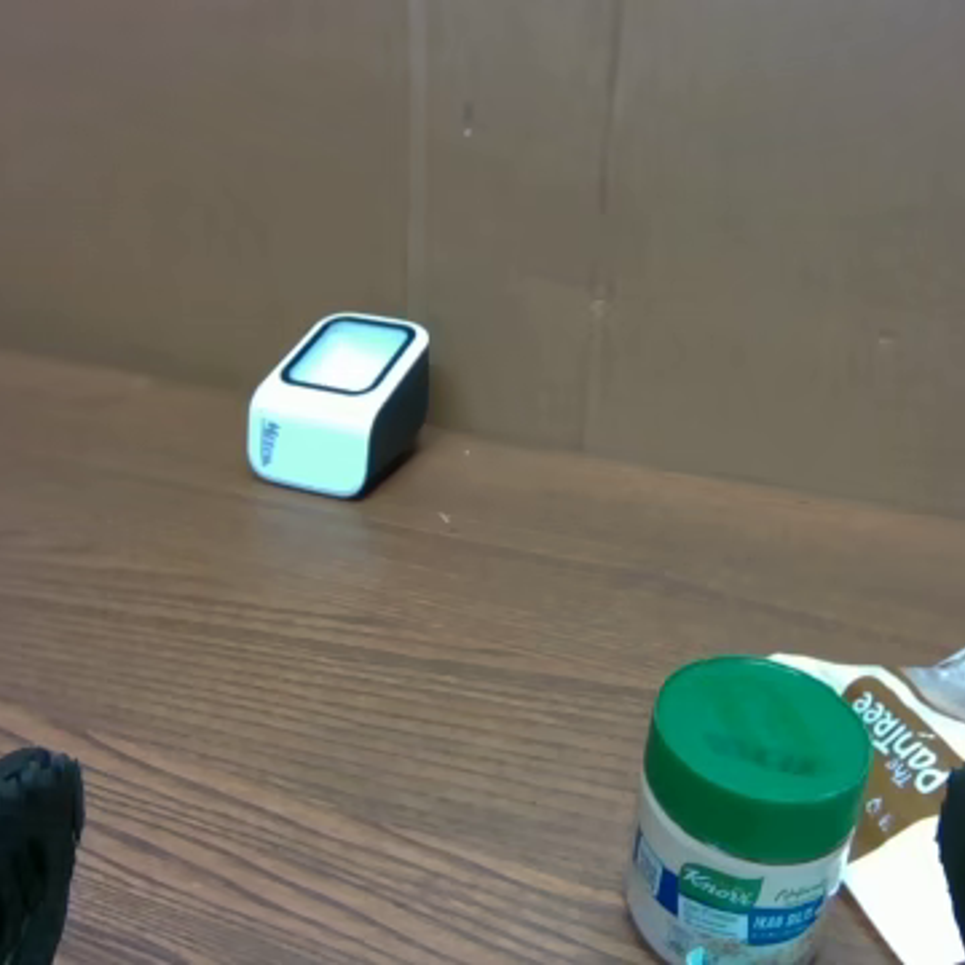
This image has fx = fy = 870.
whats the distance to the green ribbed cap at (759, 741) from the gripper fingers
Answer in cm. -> Approx. 18.0 centimeters
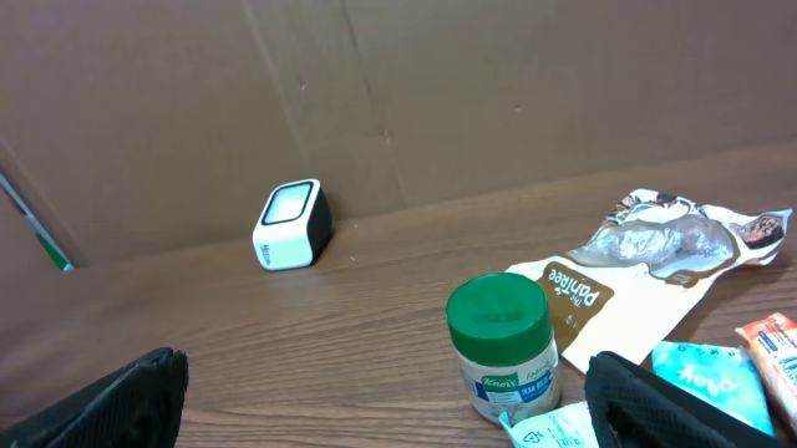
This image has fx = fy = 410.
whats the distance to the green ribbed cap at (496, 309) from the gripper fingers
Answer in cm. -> Approx. 17.4 centimeters
